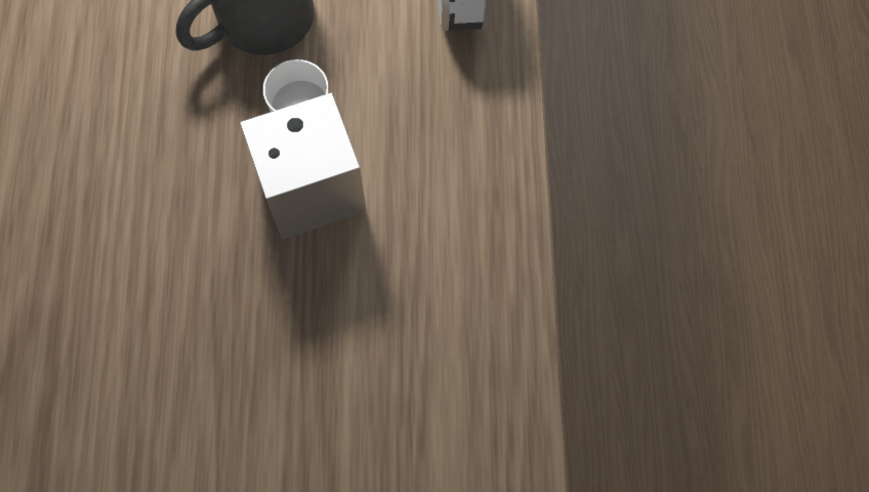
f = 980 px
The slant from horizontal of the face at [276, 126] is 0 degrees.
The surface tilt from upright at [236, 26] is 0 degrees.
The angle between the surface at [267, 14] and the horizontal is 90 degrees.
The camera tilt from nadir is 19 degrees.
